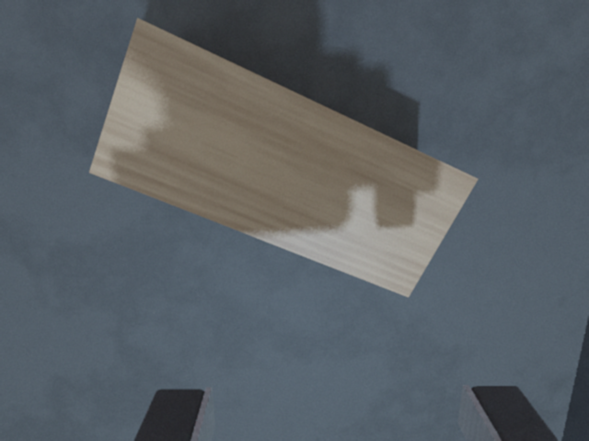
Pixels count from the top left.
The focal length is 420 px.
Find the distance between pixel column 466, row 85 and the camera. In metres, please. Roughly 0.213 metres from the viewpoint.
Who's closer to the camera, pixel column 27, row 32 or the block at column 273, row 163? Pretty sure it's the block at column 273, row 163.
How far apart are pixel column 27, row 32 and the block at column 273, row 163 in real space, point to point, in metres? Approximately 0.139 metres.
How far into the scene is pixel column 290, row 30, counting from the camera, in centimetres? Its depth is about 19.9 centimetres.
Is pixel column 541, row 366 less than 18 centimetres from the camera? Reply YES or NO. NO
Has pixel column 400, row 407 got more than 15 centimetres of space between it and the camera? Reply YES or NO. YES
